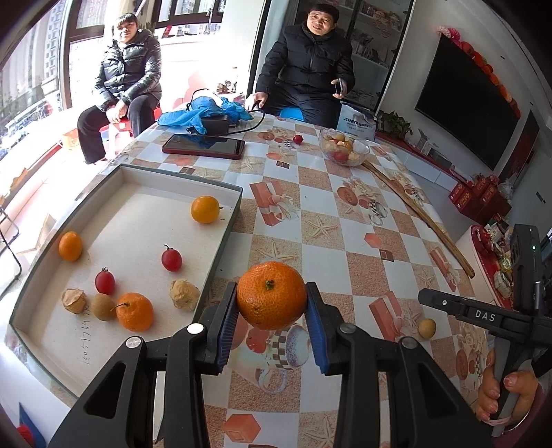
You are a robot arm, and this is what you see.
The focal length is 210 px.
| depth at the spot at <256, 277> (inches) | 4.1 |
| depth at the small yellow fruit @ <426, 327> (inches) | 7.8 |
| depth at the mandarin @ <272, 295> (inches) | 3.9 |
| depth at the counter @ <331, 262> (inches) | 10.2 |
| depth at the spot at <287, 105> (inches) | 43.9 |
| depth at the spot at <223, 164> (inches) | 14.0 |
